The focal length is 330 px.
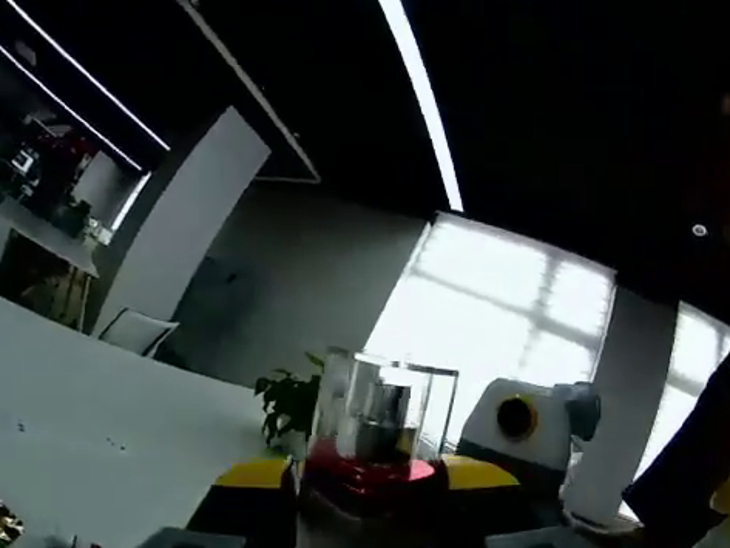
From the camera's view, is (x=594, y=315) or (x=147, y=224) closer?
(x=594, y=315)

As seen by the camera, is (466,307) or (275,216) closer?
(466,307)

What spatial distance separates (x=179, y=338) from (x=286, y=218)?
1.875 metres

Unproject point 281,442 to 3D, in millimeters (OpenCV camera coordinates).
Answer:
(-273, 537, 927)

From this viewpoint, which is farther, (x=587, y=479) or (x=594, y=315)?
(x=594, y=315)

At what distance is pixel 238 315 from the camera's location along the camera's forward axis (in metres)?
3.188

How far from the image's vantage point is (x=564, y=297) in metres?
2.288

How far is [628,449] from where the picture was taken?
1.502 metres

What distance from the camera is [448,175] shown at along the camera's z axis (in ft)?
7.264

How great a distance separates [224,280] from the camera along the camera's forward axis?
3443 mm

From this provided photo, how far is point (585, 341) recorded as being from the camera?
81.39 inches

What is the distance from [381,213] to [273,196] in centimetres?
153.1

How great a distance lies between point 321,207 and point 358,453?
3580mm

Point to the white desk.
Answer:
(6, 419)

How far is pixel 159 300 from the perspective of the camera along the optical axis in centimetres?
257.2

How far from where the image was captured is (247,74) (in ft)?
7.424

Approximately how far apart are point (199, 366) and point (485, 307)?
2891 millimetres

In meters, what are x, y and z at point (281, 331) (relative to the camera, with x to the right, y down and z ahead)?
(-0.786, 0.527, 2.960)
